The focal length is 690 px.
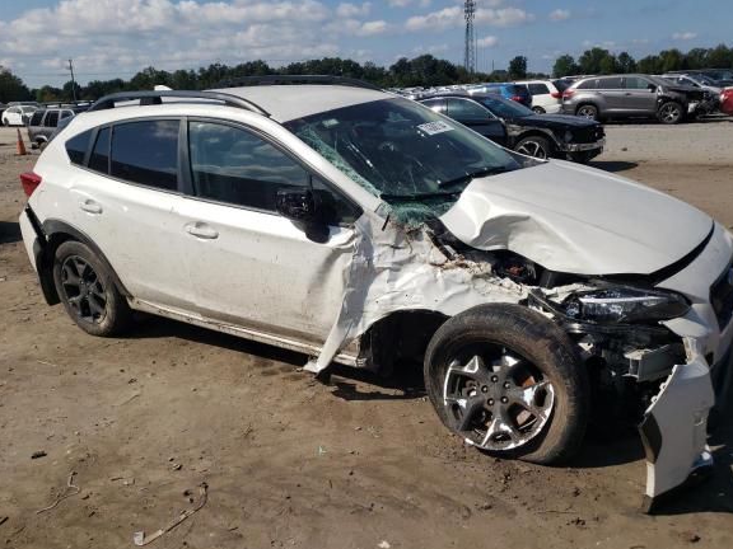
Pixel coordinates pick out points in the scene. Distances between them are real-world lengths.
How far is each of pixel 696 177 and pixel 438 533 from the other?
10.2 metres

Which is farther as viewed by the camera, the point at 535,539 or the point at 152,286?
the point at 152,286

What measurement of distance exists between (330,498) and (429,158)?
6.97 feet

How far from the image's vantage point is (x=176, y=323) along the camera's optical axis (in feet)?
18.7

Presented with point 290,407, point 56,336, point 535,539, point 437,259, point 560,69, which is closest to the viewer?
point 535,539

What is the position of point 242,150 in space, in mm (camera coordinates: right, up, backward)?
(-749, 750, -4209)

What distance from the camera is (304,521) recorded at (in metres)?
3.12

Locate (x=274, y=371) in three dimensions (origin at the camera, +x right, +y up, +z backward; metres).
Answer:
(-0.62, -0.66, -4.67)

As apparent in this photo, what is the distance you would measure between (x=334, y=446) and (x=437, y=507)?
782 mm

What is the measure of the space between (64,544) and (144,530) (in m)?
0.35

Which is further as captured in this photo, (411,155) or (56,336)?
(56,336)

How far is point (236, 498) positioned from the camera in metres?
3.34

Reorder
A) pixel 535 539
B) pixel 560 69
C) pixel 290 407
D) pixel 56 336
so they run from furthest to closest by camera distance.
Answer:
pixel 560 69, pixel 56 336, pixel 290 407, pixel 535 539

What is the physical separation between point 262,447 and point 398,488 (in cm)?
86

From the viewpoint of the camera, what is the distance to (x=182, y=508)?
3299mm

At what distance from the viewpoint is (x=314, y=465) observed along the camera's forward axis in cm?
356

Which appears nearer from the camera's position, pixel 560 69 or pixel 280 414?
pixel 280 414

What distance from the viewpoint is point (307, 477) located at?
3470 mm

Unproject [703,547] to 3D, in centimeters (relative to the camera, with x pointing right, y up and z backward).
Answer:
(136, -110, -274)

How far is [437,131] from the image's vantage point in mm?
4632

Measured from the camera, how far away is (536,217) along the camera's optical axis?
3.47 metres

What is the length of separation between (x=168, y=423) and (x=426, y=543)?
1903 millimetres

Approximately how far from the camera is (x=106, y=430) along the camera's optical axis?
13.5 ft
